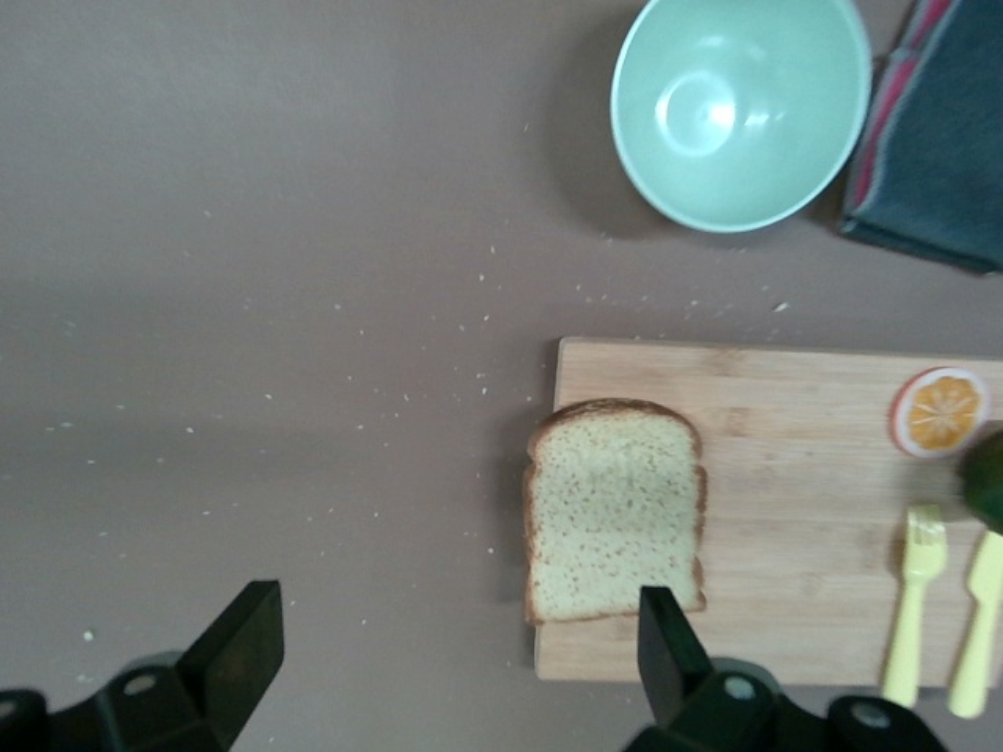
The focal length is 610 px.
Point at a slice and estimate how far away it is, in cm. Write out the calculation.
Position in the image: (615, 494)
Edge pixels: (526, 511), (704, 507)
Apparent size = sqrt((704 - 526)^2 + (511 - 507)^2) = 178 px
Real size ≈ 10.6 cm
Depth = focal length * real size / apparent size = 610 * 10.6 / 178 = 36.3 cm
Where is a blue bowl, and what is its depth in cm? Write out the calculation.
Position in the image: (740, 101)
Edge pixels: (611, 115), (864, 115)
Apparent size = 864 - 611 = 253 px
Real size ≈ 11.8 cm
Depth = focal length * real size / apparent size = 610 * 11.8 / 253 = 28.5 cm
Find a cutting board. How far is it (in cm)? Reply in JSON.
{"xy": [812, 486], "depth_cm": 37.8}
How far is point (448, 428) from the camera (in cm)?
37.8
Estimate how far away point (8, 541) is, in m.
0.392
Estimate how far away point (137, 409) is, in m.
0.369
